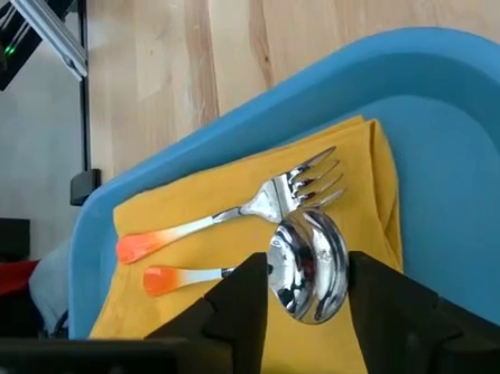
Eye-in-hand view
**Which one is closer to the fingertips here, the fork at <285, 194> or the spoon?**
the spoon

**how far ahead of the gripper tips is the yellow napkin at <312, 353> along its axis
Answer in mm. A rough figure will do.**
around 39mm

**Determine whether the gripper is lined up with the yellow napkin to a tolerance of 40mm.**
no

